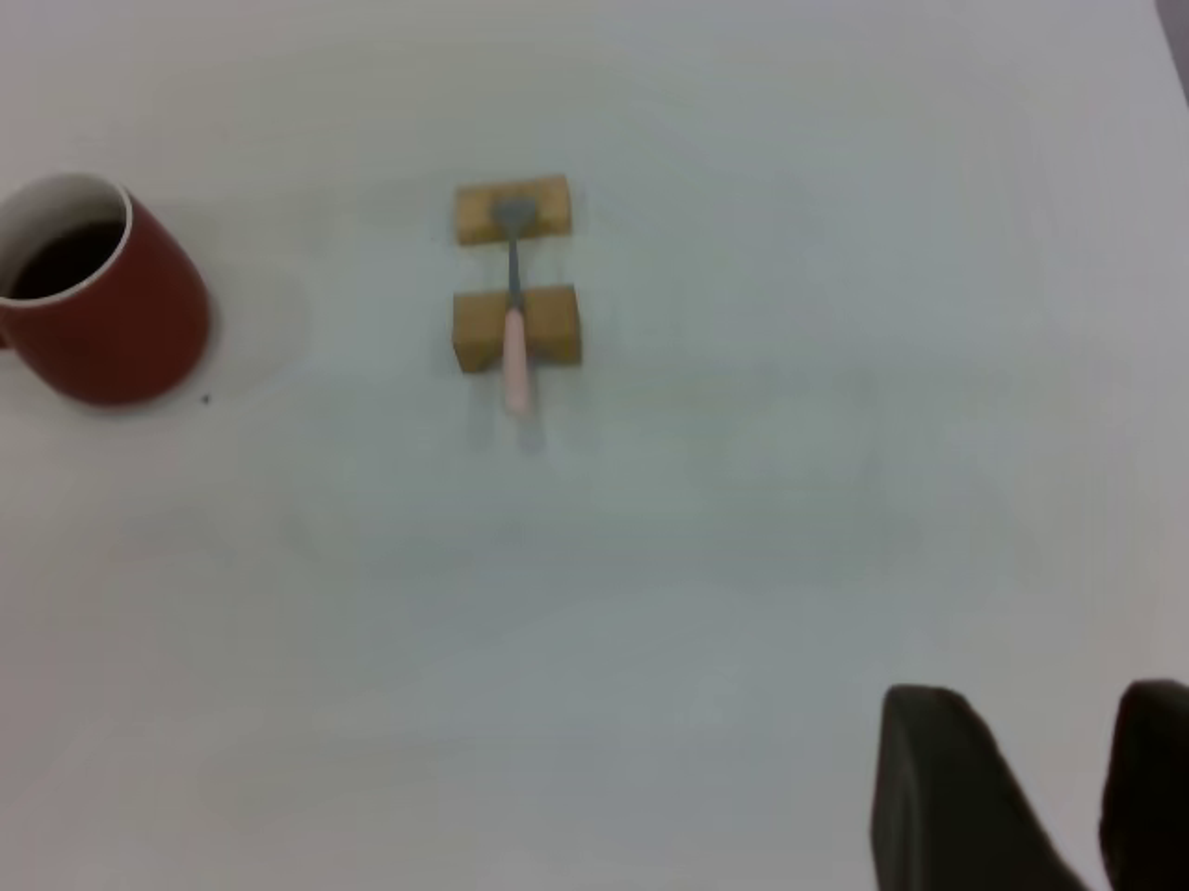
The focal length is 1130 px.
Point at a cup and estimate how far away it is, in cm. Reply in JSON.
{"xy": [99, 297], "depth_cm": 52.1}
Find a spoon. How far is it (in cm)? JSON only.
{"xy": [515, 327], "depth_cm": 55.0}
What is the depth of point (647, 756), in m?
0.481
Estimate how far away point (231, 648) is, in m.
0.518
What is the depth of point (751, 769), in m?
0.476
